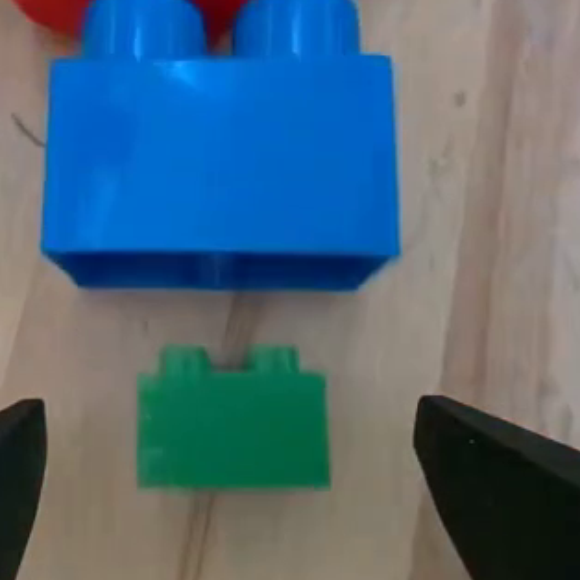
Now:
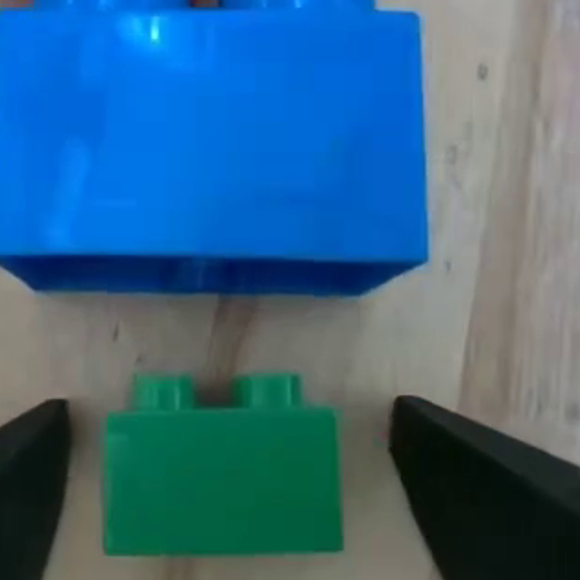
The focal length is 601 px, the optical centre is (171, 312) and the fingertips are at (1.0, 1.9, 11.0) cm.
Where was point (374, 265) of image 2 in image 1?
[355, 258]
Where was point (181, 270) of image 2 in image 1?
[201, 268]
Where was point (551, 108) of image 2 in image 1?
[521, 127]
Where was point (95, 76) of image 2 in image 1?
[132, 110]
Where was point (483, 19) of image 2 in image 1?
[460, 56]
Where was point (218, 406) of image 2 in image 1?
[229, 371]
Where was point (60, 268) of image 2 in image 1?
[101, 265]
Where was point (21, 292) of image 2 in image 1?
[68, 289]
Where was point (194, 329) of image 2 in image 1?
[213, 321]
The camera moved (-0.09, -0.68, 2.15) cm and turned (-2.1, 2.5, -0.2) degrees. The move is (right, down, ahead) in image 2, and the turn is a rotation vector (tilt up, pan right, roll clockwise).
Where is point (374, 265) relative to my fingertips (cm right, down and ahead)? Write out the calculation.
In image 1: (355, 258)
Lens distortion: small
Corrected for the turn = (355, 258) rotated by (2.1, -2.5, 0.2) degrees = (328, 237)
Disparity in x = 328 - 374 = -46 px
Pixels from centre = 328 - 171 = 157 px
Depth = (focal length · move right - pixels from centre · move ahead) / disparity = (601 · (-0.09) - 157 · 2.15) / (-46) = (-54.09 - 337.55) / (-46) = -391.64 / (-46) = 8.5 cm
Right of the camera = (x - centre x) · depth / focal length = (374 - 171) · 8.5 / 601 = 2.9 cm
Down from the camera = (y - centre y) · depth / focal length = (265 - 312) · 8.5 / 601 = -0.7 cm
Offset = (right, down, depth) - fingertips = (2.9, -0.7, 8.5) - (1.0, 1.9, 11.0) = (1.9, -2.6, -2.5) cm
Between the fingers? no
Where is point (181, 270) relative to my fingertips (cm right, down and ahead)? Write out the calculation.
In image 1: (201, 268)
Lens distortion: small
Corrected for the turn = (201, 268) rotated by (2.1, -2.5, 0.2) degrees = (175, 246)
Disparity in y = 246 - 270 = -24 px
Pixels from centre = 246 - 312 = -66 px
Depth = (focal length · move down - pixels from centre · move ahead) / disparity = (601 · (-0.68) - (-66) · 2.15) / (-24) = (-408.68 - (-141.9)) / (-24) = -266.78 / (-24) = 11.1 cm
Right of the camera = (x - centre x) · depth / focal length = (181 - 171) · 11.1 / 601 = 0.2 cm
Down from the camera = (y - centre y) · depth / focal length = (270 - 312) · 11.1 / 601 = -0.8 cm
Offset = (right, down, depth) - fingertips = (0.2, -0.8, 11.1) - (1.0, 1.9, 11.0) = (-0.8, -2.7, 0.1) cm
Between the fingers? no
